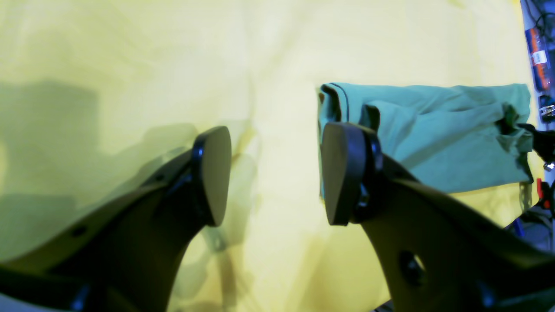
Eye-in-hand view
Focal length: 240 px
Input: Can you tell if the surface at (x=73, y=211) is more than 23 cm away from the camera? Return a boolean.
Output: False
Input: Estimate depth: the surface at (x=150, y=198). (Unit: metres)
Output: 0.07 m.
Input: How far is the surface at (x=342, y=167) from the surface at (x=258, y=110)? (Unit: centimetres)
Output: 11 cm.
